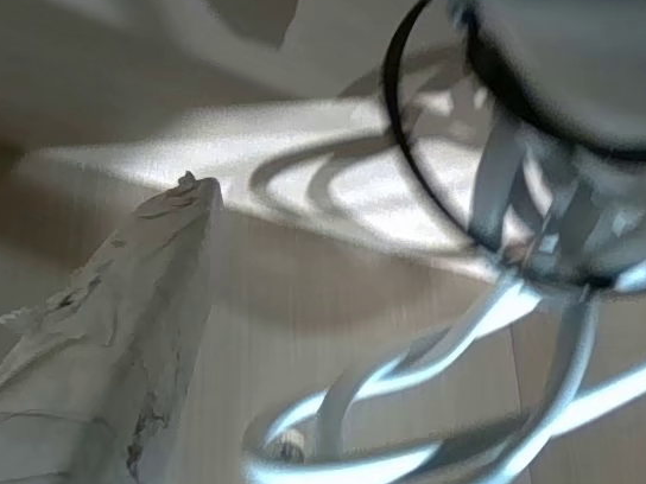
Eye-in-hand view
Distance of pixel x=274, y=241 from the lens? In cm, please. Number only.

18.0

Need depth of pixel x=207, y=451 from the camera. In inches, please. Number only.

6.0

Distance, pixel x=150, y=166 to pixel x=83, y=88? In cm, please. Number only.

2.7

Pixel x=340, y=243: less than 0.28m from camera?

Yes

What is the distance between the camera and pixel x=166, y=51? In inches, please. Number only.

5.1

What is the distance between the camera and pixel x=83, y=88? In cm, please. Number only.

14.0

